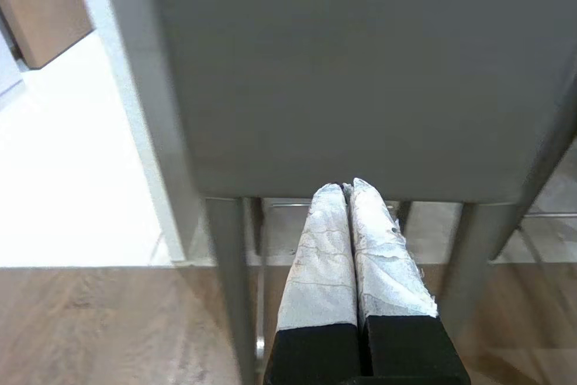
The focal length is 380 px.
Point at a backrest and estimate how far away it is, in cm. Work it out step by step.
Pixel: (392, 92)
Edge pixels: (178, 101), (557, 101)
Apparent size = 557 − 178 = 379 px
Real size ≈ 35.2 cm
Depth = focal length × real size / apparent size = 380 × 35.2 / 379 = 35.3 cm
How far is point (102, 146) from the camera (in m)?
1.483
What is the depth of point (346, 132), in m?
0.373
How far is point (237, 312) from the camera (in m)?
0.568
